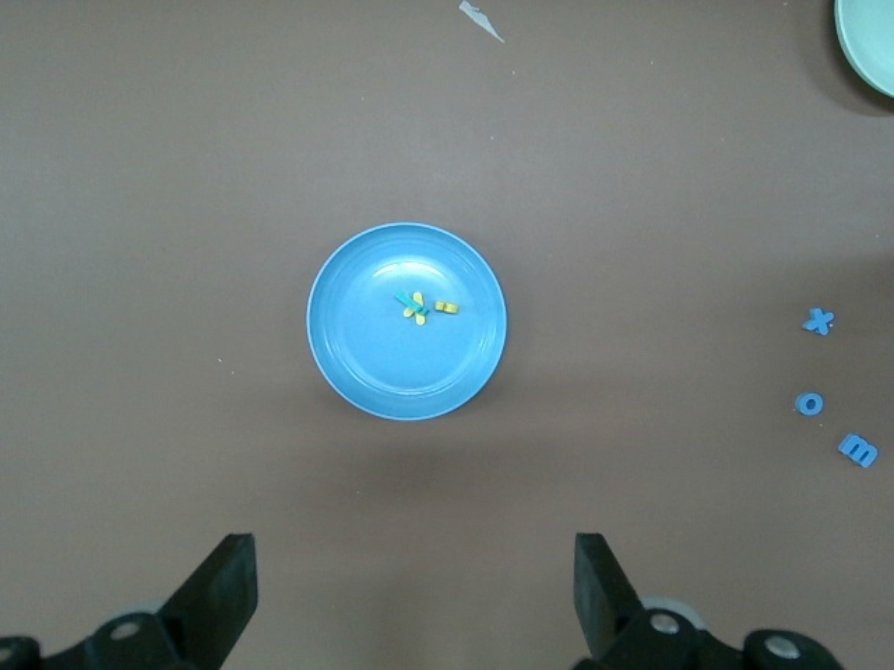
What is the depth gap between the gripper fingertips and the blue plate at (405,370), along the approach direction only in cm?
39.6 centimetres
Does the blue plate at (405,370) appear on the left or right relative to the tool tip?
left
